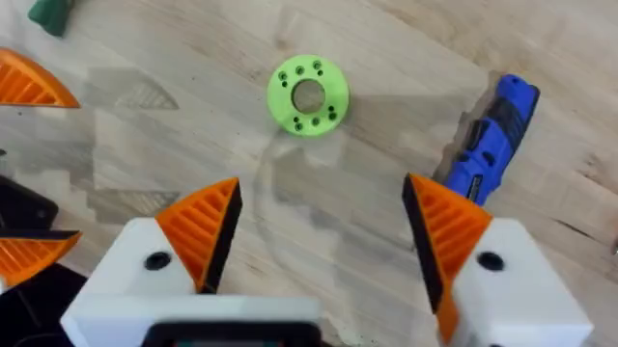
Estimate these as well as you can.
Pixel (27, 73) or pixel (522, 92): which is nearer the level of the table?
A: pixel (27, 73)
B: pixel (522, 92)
B
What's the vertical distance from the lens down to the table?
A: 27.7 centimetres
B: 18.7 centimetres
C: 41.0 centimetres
C
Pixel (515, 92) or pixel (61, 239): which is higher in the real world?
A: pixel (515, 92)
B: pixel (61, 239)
B
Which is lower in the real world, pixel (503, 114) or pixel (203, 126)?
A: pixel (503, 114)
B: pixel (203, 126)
B
